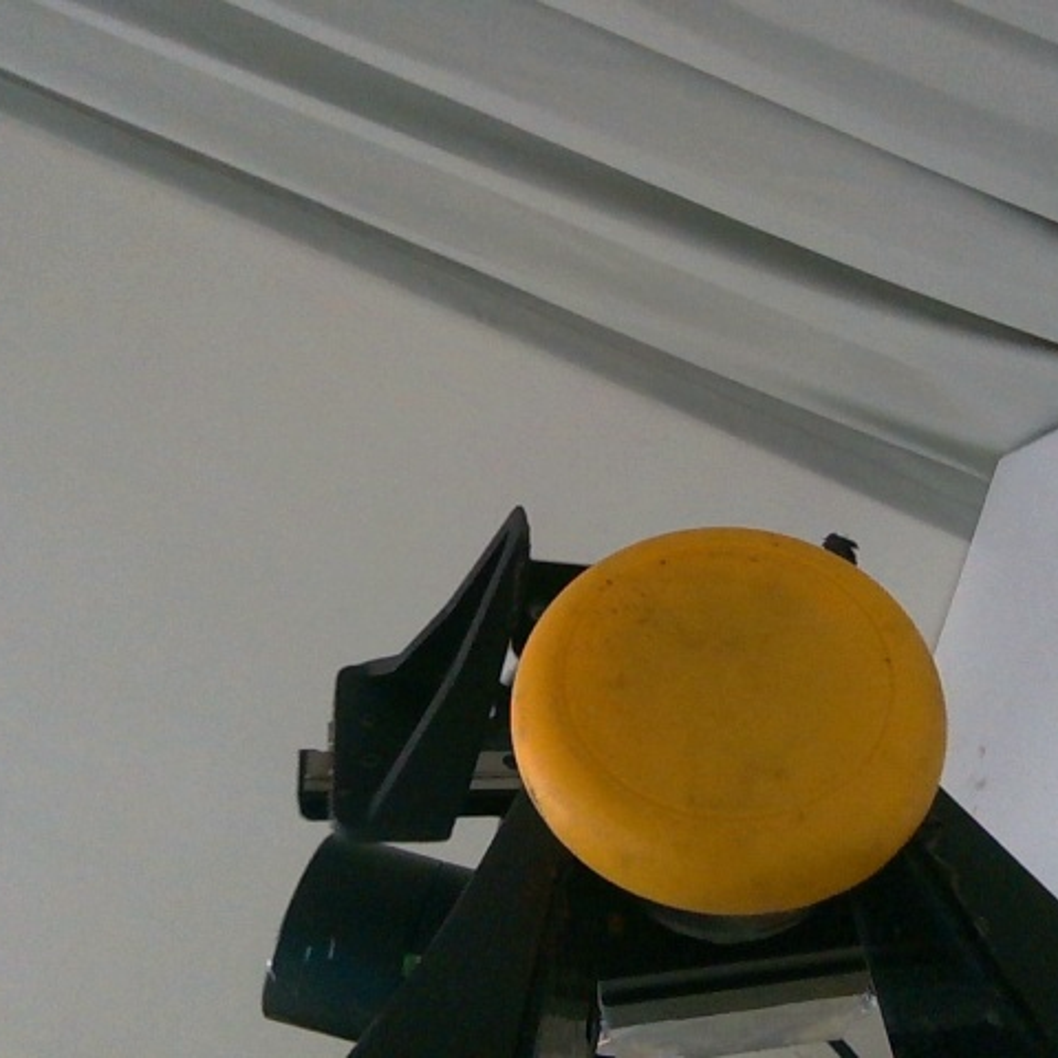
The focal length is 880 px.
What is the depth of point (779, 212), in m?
0.579
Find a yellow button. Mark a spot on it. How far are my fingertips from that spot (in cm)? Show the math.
Where the fingertips would meet: at (676, 736), depth ~ 10.0 cm
Yellow button: at (730, 699), depth ~ 7.2 cm
Ahead = object depth - fingertip depth = 7.2 - 10.0 = -2.8 cm
Right of the fingertips ~ 0.2 cm
Down from the fingertips ~ -0.9 cm
Distance = sqrt(ahead**2 + right**2 + down**2) = sqrt((-2.8)**2 + 0.2**2 + (-0.9)**2) = 2.9 cm
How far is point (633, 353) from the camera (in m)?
0.841
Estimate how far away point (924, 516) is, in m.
0.856
